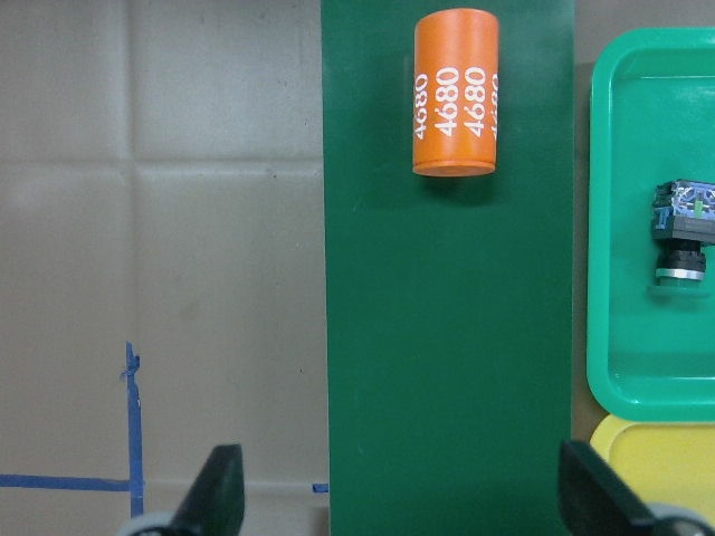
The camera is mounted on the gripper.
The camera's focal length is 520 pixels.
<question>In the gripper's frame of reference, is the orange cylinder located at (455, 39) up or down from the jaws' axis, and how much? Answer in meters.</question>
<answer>Up 0.167 meters</answer>
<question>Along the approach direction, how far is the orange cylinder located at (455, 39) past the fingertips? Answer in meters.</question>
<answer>0.125 meters</answer>
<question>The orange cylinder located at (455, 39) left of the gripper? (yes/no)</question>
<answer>No</answer>
